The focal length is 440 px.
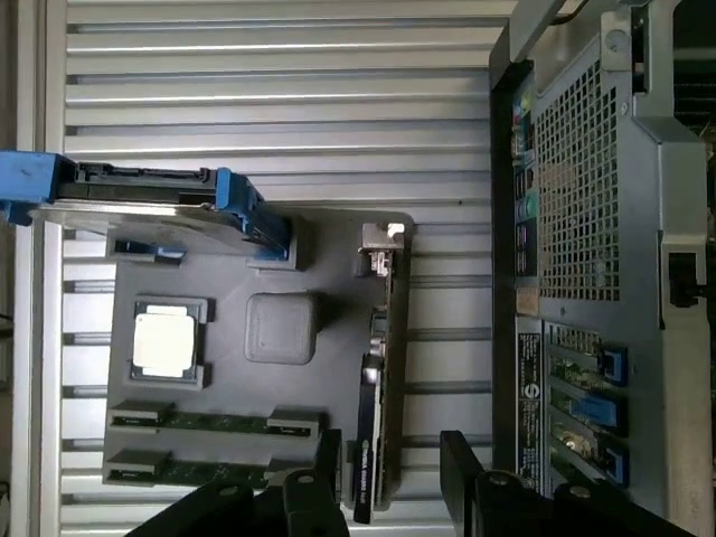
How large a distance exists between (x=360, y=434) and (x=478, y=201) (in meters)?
0.19

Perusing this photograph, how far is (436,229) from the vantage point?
1.086ft

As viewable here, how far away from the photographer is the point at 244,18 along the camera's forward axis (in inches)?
13.31

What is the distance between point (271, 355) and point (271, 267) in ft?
0.40

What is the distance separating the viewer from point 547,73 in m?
0.26

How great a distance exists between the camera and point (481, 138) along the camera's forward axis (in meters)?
0.33

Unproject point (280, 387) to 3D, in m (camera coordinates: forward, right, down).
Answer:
(0.322, -0.056, 0.083)

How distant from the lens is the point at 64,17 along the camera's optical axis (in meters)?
0.34

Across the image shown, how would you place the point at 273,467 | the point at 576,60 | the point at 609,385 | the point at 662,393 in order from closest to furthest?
the point at 662,393 < the point at 609,385 < the point at 576,60 < the point at 273,467

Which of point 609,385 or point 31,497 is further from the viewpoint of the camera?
point 31,497

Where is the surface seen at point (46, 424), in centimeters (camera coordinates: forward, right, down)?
(32.9, -23.5, 11.4)

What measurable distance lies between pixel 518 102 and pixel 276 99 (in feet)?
0.58

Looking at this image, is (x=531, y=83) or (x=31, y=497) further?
(x=31, y=497)

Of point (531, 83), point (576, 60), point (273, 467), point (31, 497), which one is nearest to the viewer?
point (576, 60)

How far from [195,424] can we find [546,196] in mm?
272

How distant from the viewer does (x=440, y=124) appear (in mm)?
332

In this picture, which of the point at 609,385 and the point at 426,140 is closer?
the point at 609,385

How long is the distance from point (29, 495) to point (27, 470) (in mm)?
19

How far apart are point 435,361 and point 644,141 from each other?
206 millimetres

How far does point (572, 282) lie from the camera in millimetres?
227

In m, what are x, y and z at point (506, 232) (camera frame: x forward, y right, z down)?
(0.312, 0.106, -0.030)

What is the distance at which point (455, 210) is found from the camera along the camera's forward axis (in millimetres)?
331

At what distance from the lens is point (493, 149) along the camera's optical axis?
1.033 feet
